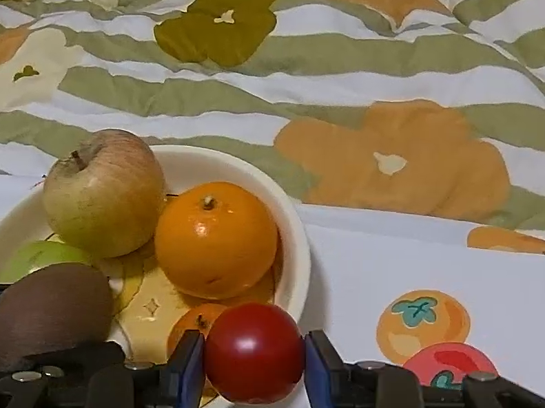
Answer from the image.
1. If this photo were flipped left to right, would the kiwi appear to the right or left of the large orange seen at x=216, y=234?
Right.
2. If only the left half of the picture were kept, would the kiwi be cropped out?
No.
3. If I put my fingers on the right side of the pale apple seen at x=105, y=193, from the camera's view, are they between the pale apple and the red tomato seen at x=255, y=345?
Yes.
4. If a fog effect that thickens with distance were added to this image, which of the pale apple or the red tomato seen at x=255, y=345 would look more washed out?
The pale apple.
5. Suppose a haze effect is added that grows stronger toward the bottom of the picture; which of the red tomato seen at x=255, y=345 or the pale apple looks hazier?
The red tomato.
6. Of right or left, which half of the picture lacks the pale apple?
Right.
